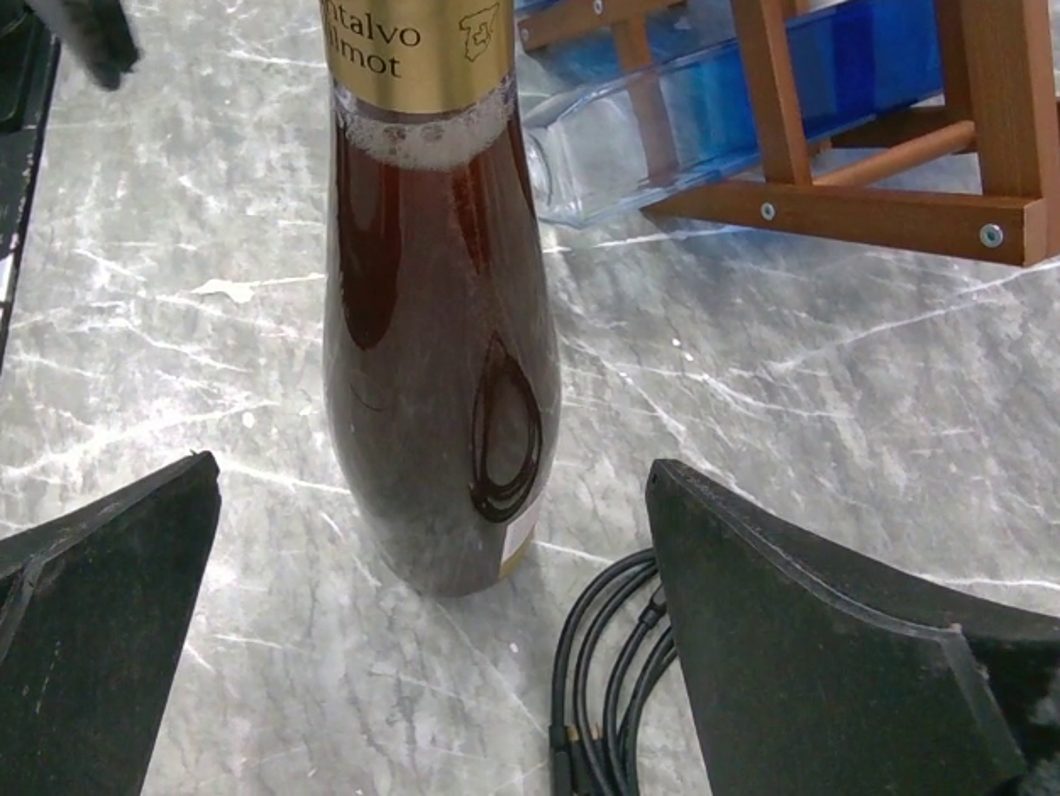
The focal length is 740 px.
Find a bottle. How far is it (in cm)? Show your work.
Location: (441, 342)
Endpoints: (328, 290), (546, 287)
Span in the image = √((546 - 328)² + (290 - 287)²) = 218 px
Actual span ≈ 5.0 cm
Depth = focal length × actual span / span in the image = 740 × 5.0 / 218 = 17.0 cm
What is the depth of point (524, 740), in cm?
30.6
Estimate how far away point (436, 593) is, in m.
0.321
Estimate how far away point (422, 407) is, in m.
0.182
